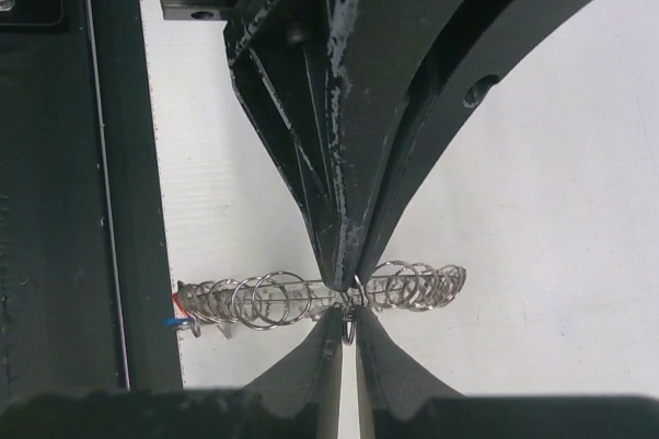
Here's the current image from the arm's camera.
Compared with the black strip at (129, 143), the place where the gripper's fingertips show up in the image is lower.
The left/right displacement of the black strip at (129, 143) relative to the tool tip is 16 centimeters left.
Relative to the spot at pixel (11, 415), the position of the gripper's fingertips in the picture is higher.
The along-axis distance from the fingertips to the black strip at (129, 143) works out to 18 centimeters.
